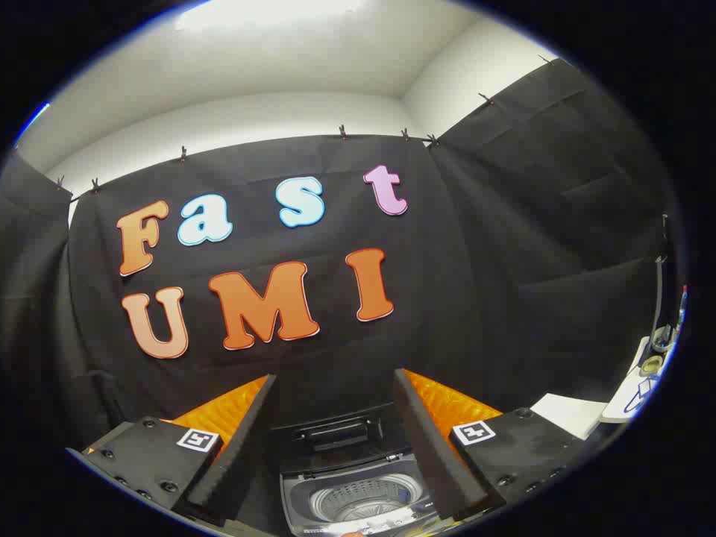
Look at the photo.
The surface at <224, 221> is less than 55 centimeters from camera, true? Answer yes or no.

no

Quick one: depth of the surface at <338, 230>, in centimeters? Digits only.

99.5

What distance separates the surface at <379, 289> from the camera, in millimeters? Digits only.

990

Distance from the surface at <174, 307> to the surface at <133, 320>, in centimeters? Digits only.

23.0

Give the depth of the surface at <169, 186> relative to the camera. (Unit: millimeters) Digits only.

779

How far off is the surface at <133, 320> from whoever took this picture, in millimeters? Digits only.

620

